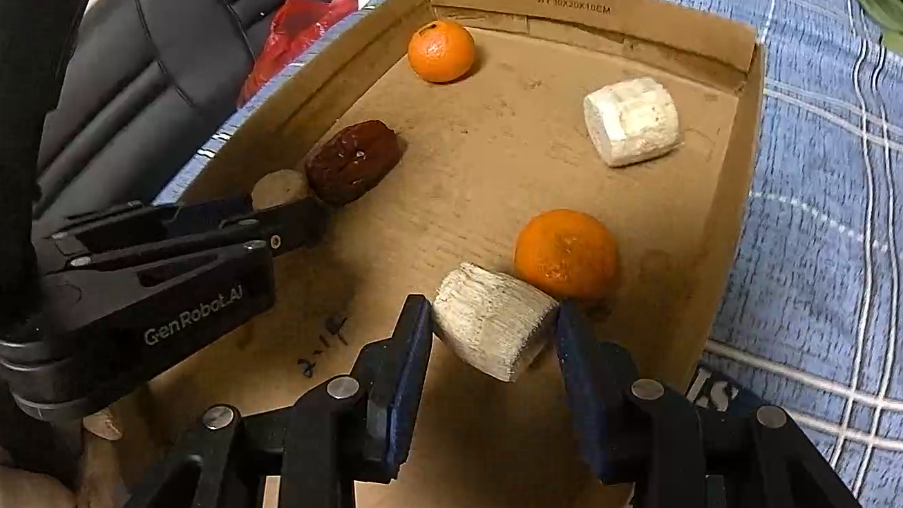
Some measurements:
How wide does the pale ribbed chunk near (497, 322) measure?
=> About 0.034 meters, judging by the image.
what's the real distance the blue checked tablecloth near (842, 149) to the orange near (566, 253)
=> Just about 0.160 meters.
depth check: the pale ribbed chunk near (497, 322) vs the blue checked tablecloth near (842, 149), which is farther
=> The blue checked tablecloth is more distant.
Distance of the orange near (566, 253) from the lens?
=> The depth is 0.126 meters.
